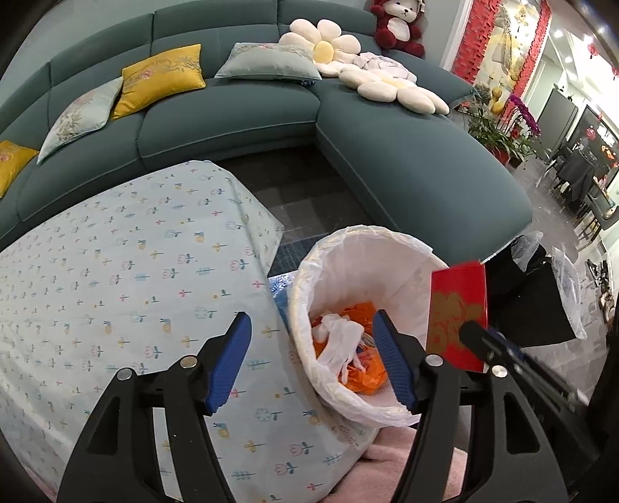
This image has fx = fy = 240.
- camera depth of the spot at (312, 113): 82.3 cm
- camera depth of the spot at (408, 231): 55.7 cm
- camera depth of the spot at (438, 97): 78.6 cm
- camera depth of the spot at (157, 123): 62.5 cm
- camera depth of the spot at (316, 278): 28.3 cm
